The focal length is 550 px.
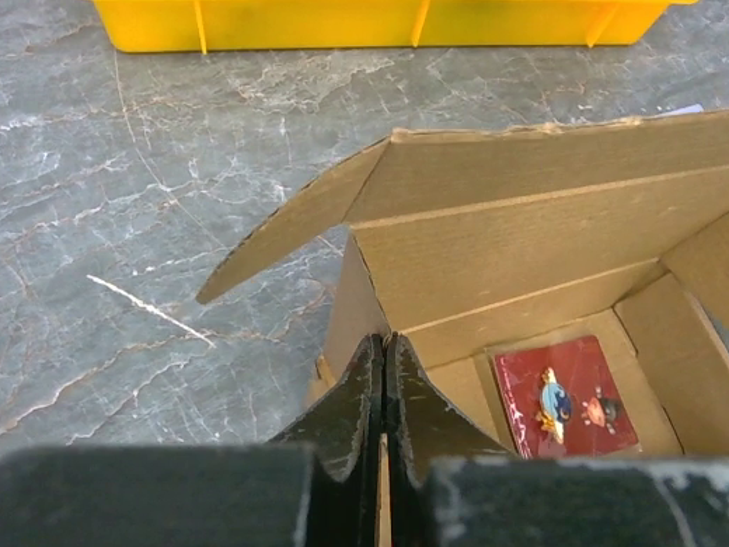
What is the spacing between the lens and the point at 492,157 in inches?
4.96

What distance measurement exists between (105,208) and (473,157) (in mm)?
220

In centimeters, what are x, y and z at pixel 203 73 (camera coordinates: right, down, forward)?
(-9.2, -11.4, 32.0)

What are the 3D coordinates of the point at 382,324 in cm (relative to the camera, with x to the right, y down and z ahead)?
(0.5, 1.4, 14.8)

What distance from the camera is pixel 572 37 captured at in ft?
1.184

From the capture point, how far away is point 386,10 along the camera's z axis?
1.020 ft

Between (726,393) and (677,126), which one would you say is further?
(726,393)

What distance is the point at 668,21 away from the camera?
0.401 meters

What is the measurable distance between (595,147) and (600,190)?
0.100 feet

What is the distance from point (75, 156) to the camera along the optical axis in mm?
290

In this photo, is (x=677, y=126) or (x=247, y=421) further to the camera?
(x=247, y=421)

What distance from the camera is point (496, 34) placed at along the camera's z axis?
34.8cm

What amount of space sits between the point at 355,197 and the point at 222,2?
21.5 cm

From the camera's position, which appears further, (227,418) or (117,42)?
(117,42)

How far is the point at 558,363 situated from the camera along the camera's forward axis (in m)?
0.270

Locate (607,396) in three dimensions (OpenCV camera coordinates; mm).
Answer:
(122, 61, 267)

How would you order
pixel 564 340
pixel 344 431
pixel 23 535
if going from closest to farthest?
pixel 23 535 → pixel 344 431 → pixel 564 340

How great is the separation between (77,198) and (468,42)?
249 mm

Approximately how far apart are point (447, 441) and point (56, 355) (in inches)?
8.97

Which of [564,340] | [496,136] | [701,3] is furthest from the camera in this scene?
[701,3]

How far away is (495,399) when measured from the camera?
10.40 inches

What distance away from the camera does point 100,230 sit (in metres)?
0.277
